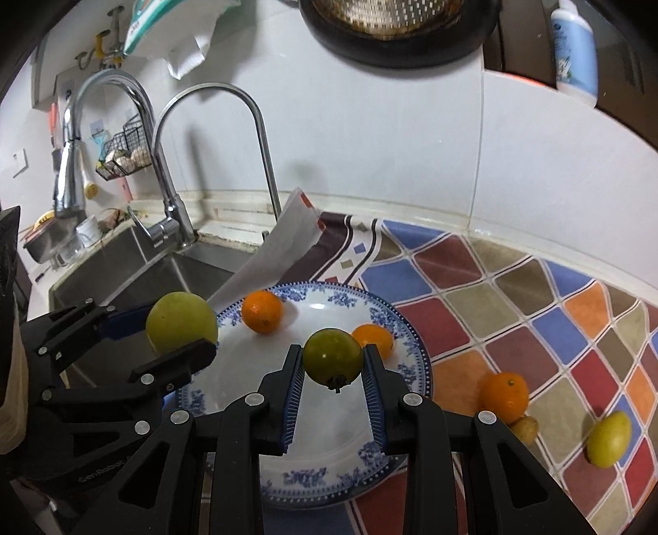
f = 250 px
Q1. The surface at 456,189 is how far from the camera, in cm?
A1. roughly 26.8 cm

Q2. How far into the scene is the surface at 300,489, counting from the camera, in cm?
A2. roughly 12.4 cm

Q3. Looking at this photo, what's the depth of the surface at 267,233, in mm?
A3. roughly 288 mm

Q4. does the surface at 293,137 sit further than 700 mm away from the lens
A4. no

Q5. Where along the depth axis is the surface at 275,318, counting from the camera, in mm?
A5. roughly 232 mm

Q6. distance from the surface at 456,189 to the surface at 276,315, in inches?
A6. roughly 9.9 in

